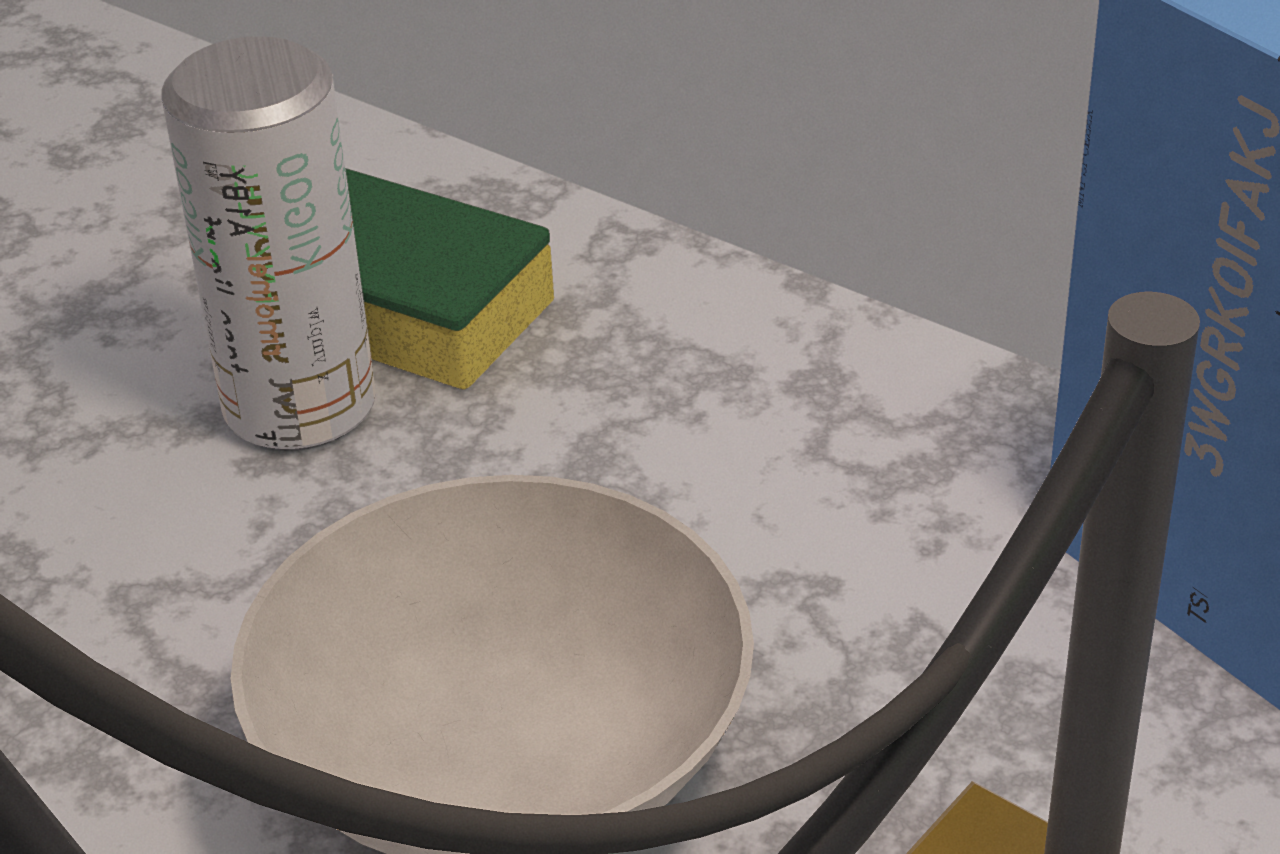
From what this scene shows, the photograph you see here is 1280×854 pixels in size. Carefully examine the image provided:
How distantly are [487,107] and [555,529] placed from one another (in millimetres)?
1497

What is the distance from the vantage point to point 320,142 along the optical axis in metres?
0.71

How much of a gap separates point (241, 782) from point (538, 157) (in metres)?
1.83

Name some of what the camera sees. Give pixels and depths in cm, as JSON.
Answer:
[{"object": "can", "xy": [271, 239], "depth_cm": 72.3}]

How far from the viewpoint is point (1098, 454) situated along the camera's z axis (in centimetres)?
45.9

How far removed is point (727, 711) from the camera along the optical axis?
2.031 feet

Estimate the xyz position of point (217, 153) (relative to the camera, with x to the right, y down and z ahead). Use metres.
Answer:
(-0.129, -0.083, 0.703)

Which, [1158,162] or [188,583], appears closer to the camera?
[1158,162]

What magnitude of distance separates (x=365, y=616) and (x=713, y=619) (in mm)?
106

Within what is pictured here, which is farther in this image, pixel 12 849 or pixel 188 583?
pixel 188 583

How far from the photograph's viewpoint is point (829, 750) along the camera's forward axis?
41.8cm

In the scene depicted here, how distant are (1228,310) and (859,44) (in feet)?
5.36

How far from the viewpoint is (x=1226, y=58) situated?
1.915 feet

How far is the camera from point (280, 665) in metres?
0.66

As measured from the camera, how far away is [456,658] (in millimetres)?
696

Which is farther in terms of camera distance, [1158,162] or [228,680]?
[228,680]

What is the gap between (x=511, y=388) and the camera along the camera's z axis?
0.80 meters

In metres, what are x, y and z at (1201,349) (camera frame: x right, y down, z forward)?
(0.155, -0.021, 0.637)
